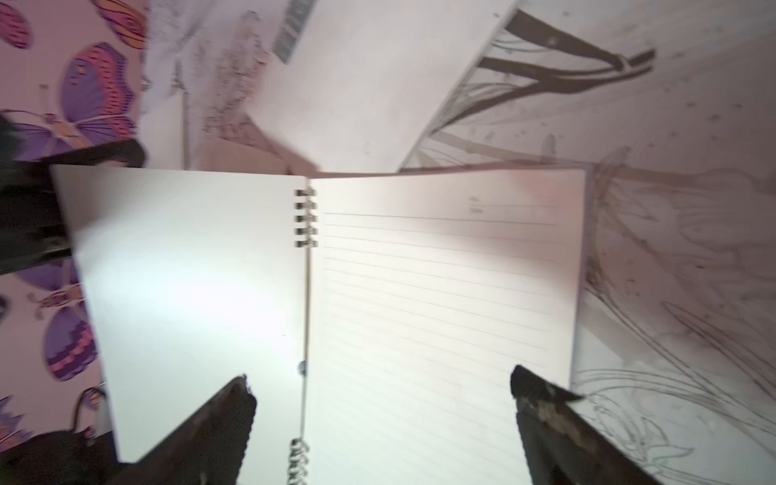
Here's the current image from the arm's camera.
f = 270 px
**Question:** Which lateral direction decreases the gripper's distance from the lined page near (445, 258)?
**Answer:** right

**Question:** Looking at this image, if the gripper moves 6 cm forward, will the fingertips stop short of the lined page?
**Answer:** yep

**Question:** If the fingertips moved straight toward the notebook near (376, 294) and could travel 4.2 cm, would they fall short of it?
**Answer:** yep

